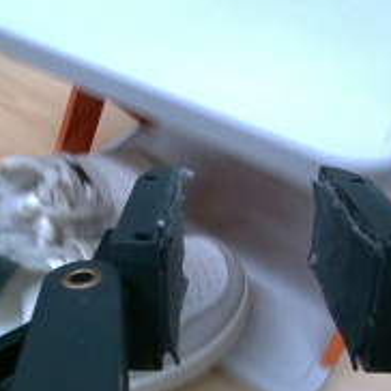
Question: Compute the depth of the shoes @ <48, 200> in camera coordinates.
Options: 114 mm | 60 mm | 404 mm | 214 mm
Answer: 214 mm

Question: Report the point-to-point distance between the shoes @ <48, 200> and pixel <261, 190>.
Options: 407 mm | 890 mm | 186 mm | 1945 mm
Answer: 186 mm

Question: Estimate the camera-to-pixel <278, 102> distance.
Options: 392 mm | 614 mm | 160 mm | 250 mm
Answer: 160 mm

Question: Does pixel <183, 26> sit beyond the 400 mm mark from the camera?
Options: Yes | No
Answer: No

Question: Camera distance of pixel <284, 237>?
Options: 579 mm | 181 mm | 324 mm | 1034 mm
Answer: 324 mm

